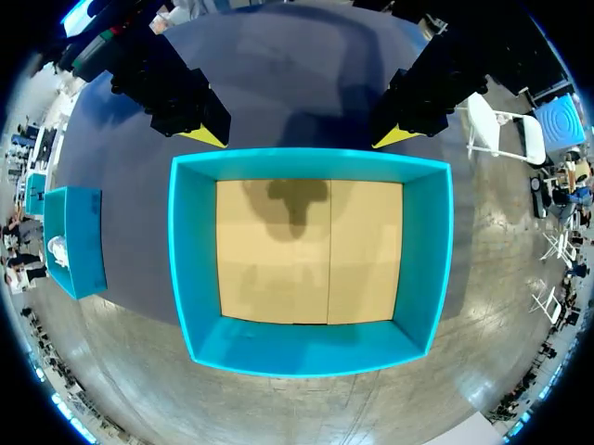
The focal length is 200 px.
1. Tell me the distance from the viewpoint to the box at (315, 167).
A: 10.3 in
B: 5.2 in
A
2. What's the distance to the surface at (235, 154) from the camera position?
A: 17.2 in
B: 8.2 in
B
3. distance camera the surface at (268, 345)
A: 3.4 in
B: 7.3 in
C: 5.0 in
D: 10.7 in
D
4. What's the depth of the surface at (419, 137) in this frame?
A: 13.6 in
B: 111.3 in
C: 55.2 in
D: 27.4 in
A
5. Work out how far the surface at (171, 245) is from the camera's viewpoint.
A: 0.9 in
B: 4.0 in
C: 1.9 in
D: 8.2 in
D
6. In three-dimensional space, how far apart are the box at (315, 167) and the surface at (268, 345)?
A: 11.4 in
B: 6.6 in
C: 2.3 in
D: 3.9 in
A
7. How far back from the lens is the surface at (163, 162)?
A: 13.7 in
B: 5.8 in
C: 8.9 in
A
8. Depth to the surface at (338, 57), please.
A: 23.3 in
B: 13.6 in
B
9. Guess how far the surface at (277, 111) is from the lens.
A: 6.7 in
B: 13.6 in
B
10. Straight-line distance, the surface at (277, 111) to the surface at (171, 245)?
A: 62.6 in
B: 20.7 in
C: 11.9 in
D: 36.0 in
C
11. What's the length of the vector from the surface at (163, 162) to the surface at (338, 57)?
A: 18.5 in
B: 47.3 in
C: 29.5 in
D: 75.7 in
A
